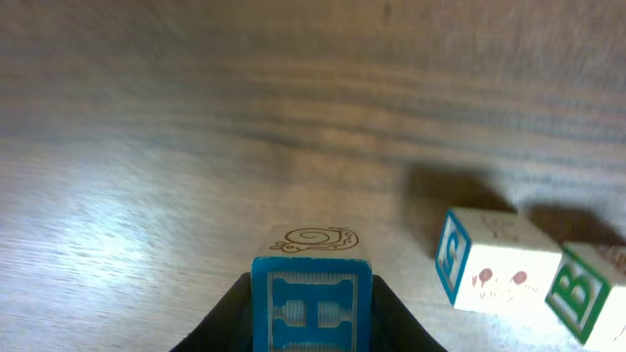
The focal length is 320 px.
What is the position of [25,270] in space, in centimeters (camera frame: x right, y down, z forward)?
(-16.5, 5.6, 18.3)

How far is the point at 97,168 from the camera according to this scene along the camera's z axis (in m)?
0.16

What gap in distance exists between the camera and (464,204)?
0.14 metres

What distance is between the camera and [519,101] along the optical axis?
125 mm

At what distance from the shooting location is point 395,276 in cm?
15.6

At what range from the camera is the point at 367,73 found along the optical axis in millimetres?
128

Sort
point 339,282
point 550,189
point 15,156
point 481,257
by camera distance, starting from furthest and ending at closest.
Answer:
point 15,156, point 550,189, point 481,257, point 339,282

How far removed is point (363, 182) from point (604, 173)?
9.9 cm

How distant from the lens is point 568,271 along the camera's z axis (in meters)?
0.12

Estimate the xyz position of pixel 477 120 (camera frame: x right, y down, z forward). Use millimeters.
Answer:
(69, -22, 129)

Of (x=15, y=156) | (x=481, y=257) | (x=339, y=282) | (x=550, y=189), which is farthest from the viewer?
(x=15, y=156)

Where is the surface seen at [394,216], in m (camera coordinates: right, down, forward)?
(0.039, 0.019, 0.146)

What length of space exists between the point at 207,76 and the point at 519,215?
14.9 cm

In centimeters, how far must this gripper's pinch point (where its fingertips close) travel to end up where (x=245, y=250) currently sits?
7.4

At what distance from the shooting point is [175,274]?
171 mm

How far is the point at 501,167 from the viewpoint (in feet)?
0.44

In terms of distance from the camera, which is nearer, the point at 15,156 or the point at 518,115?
the point at 518,115

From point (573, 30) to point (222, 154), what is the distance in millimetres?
147

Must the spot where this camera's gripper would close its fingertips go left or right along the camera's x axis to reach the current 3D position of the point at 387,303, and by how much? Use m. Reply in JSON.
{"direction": "right", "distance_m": 0.018}

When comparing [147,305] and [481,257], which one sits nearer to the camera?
[481,257]

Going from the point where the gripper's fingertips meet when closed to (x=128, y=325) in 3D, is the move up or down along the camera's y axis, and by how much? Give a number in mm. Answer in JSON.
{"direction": "down", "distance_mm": 55}

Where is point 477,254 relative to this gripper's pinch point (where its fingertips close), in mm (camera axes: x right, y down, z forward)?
(60, -6, 18)

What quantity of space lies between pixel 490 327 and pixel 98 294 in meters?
0.21

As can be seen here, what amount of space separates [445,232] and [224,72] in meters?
0.12

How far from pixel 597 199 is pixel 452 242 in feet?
0.22

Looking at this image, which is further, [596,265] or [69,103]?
[69,103]

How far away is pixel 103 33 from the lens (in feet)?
0.44
